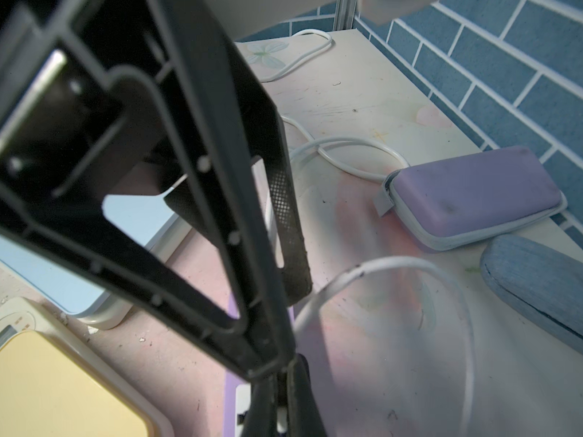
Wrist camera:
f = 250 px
From the camera's point of view, is point [524, 412] or point [107, 407] farther away? Reply in plain English.
point [524, 412]
From the camera's point of view, is point [24, 349] or point [524, 272] farther away? Reply in plain English.
point [524, 272]
From the camera's point of view, is point [445, 19] or point [481, 273] farther away? Reply in plain English.
point [445, 19]
